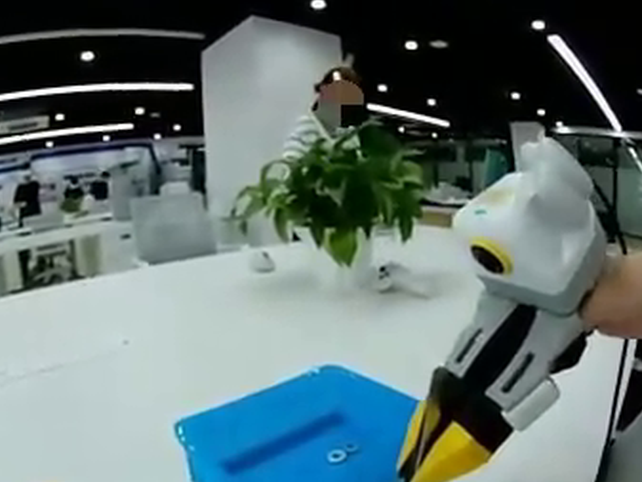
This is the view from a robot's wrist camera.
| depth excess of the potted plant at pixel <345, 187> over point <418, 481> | 53.1 centimeters |
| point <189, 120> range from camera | 489.9 centimeters |
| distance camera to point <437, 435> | 21.0 centimeters |
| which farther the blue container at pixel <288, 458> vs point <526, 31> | point <526, 31> |
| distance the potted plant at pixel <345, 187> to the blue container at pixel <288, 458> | 51.4 centimeters |
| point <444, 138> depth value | 483.9 centimeters |
